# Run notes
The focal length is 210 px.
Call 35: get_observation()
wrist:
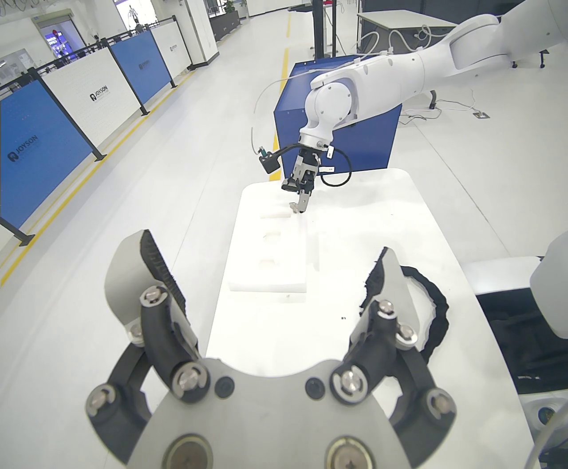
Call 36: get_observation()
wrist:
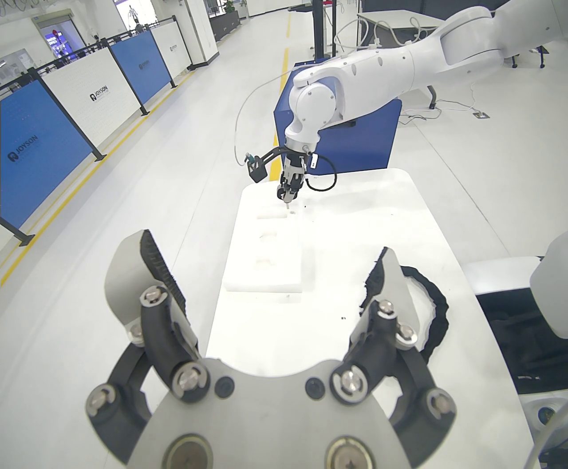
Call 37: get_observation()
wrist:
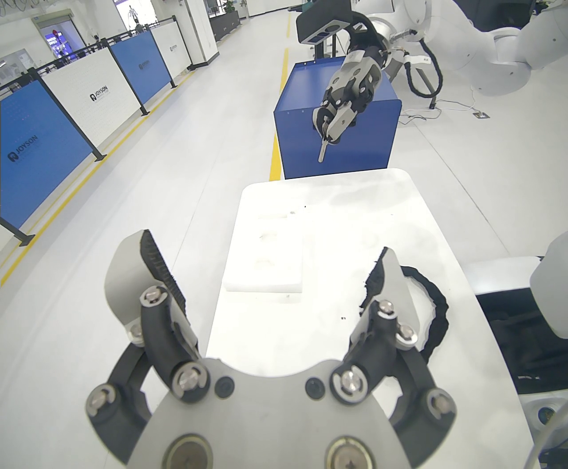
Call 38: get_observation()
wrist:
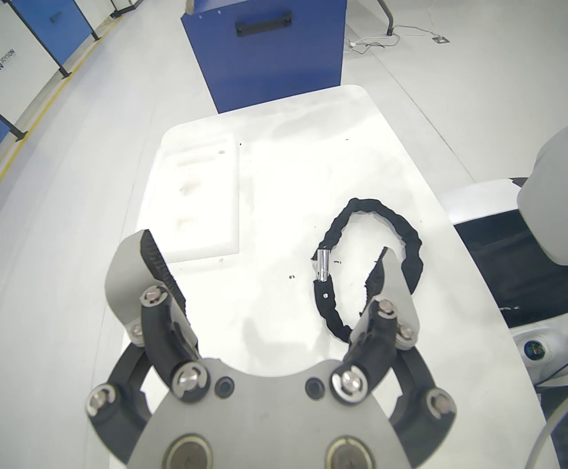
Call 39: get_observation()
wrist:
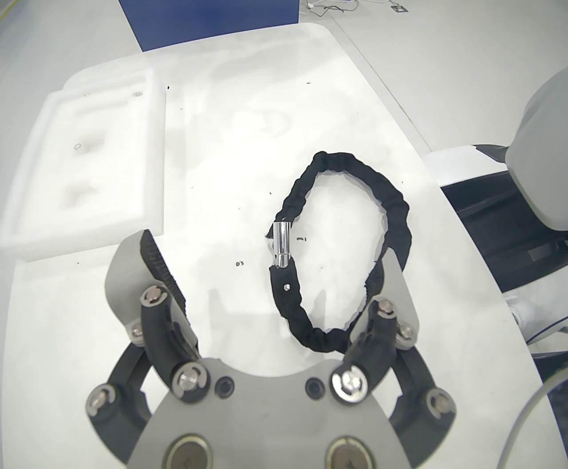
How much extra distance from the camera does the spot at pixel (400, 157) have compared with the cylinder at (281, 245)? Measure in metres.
0.08 m.

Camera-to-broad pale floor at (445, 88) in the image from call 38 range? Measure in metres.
1.43 m.

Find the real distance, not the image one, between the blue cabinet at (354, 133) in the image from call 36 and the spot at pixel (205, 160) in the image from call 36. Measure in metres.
1.91 m.

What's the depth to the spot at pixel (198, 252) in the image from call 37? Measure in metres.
1.51 m.

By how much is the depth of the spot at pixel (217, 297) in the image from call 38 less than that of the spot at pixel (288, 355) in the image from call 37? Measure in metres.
0.08 m.

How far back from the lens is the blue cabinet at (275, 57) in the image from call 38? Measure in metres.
0.56 m.

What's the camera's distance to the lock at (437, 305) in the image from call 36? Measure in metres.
0.43 m.

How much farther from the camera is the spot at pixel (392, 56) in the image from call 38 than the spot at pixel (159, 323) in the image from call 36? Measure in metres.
1.62 m.

